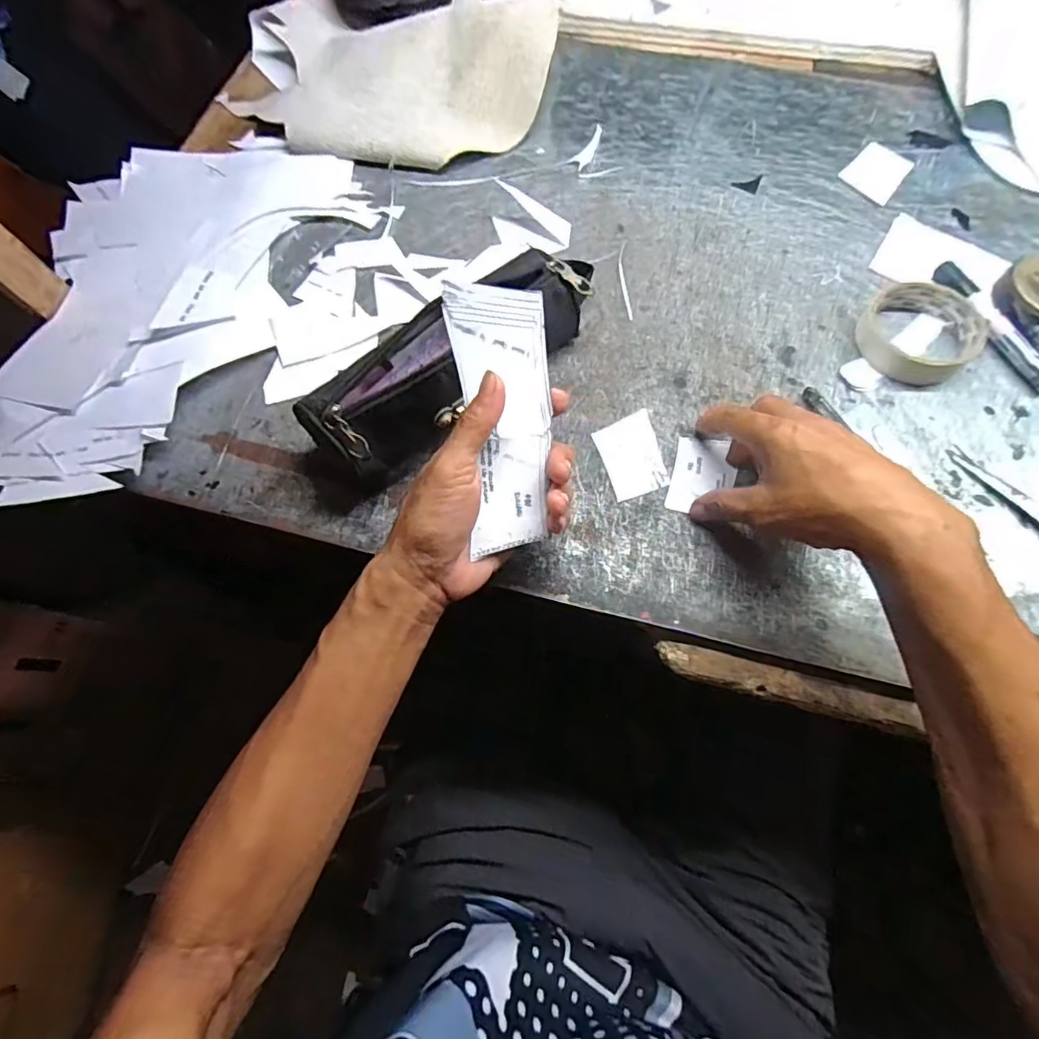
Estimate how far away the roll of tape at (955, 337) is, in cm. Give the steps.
Opposite edges: (853, 335), (987, 334)
Actual span ≈ 10.6 cm
Span in pixels = sqrt((987 - 853)^2 + (335 - 334)^2) = 134 px
Focal length ≈ 550 px
Distance from the camera = focal length * actual span / span in pixels = 550 * 10.6 / 134 = 43.5 cm
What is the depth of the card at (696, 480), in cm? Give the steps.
Opposite edges: (687, 436), (687, 514)
Actual span ≈ 5.7 cm
Span in pixels = 514 - 436 = 78 px
Distance from the camera = focal length * actual span / span in pixels = 550 * 5.7 / 78 = 40.2 cm
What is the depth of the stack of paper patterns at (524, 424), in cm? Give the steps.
Opposite edges: (489, 285), (517, 548)
Actual span ≈ 15.8 cm
Span in pixels = sqrt((517 - 489)^2 + (548 - 285)^2) = 264 px
Distance from the camera = focal length * actual span / span in pixels = 550 * 15.8 / 264 = 32.9 cm
